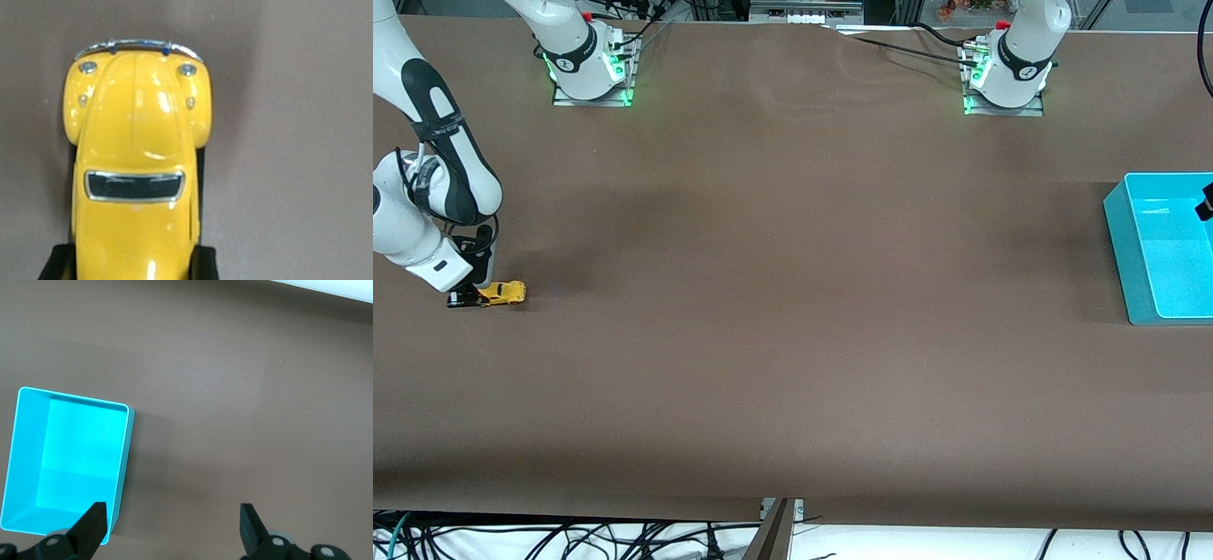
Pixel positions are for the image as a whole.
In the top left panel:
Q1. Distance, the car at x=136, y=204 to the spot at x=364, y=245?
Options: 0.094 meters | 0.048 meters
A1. 0.094 meters

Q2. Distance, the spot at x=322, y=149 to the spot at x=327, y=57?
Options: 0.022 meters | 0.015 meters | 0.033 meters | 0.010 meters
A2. 0.033 meters

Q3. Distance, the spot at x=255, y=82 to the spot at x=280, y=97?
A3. 0.010 meters

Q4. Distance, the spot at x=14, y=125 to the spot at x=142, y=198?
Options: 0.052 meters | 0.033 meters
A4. 0.052 meters

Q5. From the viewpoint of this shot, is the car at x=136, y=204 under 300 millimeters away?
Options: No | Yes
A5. Yes

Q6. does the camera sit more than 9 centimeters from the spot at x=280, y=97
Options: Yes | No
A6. Yes

